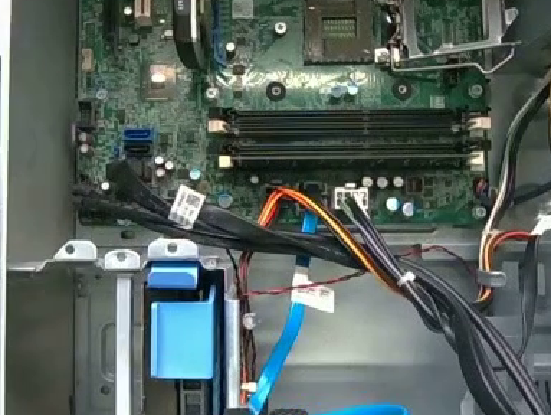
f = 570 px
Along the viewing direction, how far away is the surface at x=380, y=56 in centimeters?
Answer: 34.7
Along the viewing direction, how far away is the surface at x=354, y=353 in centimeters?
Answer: 35.4
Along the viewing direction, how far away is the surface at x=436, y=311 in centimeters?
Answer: 27.8
